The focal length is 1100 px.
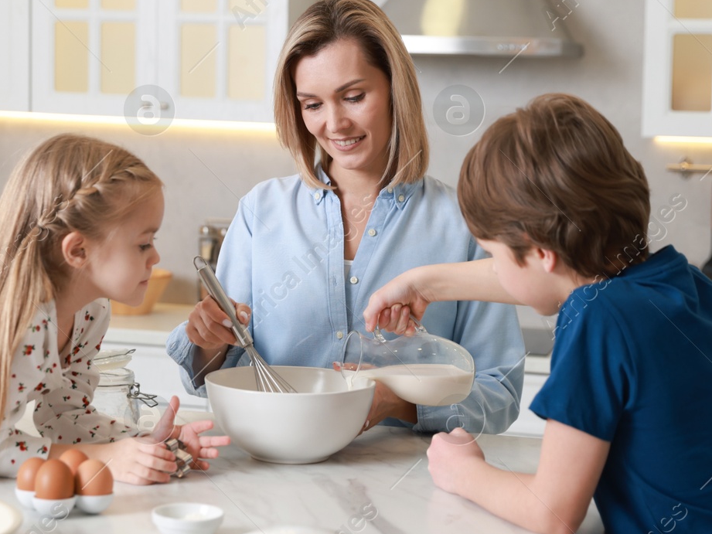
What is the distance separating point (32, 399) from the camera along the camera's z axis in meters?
1.33

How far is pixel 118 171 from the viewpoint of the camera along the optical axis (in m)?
1.37

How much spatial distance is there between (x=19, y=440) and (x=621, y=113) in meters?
2.27

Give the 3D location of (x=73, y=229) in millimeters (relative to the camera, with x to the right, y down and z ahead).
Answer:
(-345, -46, 1326)

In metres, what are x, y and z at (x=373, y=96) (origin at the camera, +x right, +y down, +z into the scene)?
(0.03, -0.26, 1.68)

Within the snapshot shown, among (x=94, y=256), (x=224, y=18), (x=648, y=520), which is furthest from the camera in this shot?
(x=224, y=18)

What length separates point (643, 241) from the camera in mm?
1200

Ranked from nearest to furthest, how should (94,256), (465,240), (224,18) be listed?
1. (94,256)
2. (465,240)
3. (224,18)

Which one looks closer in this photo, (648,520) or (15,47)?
(648,520)

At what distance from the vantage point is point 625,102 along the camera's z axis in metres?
3.11

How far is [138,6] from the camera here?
3017 millimetres

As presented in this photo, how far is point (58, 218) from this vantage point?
1312 mm

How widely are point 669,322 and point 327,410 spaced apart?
0.40 meters

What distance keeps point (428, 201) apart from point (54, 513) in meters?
0.86

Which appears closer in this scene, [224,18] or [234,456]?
[234,456]

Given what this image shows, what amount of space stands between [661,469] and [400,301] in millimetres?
469

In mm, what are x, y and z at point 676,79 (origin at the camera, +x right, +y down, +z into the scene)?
(809, -476, 2820)

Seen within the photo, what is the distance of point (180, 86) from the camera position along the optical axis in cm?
303

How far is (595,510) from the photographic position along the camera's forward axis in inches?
49.8

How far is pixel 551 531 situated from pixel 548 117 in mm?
431

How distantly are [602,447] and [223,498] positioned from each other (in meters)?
0.41

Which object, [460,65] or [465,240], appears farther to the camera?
[460,65]

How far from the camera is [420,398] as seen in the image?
1.39 m
